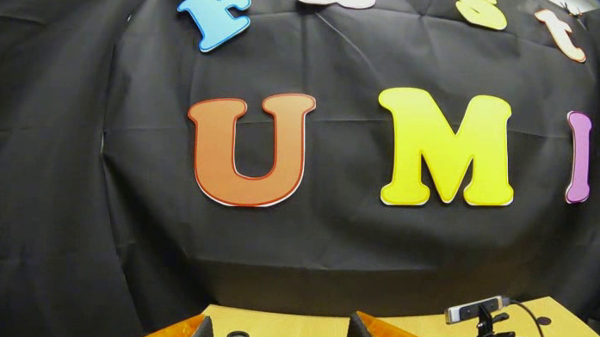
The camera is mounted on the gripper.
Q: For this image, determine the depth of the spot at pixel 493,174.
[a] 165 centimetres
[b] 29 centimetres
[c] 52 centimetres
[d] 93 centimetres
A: [c] 52 centimetres
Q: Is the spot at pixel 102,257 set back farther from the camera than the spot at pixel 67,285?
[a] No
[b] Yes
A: [b] Yes
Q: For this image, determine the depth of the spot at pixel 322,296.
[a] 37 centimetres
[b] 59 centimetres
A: [b] 59 centimetres
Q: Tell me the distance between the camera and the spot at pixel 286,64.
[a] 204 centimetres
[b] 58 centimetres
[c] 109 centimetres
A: [b] 58 centimetres
